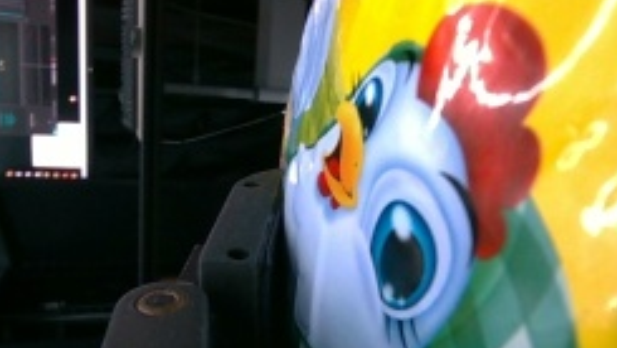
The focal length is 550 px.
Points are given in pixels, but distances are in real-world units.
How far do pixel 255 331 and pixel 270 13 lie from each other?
1597 millimetres

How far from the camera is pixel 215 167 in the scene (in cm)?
194.3

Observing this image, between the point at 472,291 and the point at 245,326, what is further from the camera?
the point at 245,326

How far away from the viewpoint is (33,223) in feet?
5.96

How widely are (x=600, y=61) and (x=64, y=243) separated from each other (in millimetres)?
2006

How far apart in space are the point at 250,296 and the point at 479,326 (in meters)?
0.04

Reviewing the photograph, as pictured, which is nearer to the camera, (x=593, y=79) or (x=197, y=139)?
(x=593, y=79)

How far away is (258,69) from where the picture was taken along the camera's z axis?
1688 mm

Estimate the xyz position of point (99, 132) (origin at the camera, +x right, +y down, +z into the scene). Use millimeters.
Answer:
(-616, -120, 1680)

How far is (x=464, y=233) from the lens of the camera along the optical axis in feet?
0.19

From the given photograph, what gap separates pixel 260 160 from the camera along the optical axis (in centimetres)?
200.0

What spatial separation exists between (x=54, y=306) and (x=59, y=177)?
0.51m

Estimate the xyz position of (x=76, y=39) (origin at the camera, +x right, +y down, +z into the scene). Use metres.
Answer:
(-0.629, -0.364, 1.570)

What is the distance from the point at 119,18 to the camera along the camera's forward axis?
1.69m

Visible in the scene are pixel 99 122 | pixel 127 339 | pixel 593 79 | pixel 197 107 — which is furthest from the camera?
pixel 197 107

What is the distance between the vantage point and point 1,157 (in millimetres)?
1576

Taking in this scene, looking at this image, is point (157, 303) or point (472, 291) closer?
point (472, 291)

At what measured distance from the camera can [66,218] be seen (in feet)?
6.01

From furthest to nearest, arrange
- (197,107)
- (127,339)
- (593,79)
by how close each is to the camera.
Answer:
(197,107) → (127,339) → (593,79)

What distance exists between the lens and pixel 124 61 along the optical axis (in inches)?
61.89

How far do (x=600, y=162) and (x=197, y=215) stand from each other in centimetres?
182.2

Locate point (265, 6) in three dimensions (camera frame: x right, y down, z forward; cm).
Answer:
(-11.7, -47.0, 159.8)
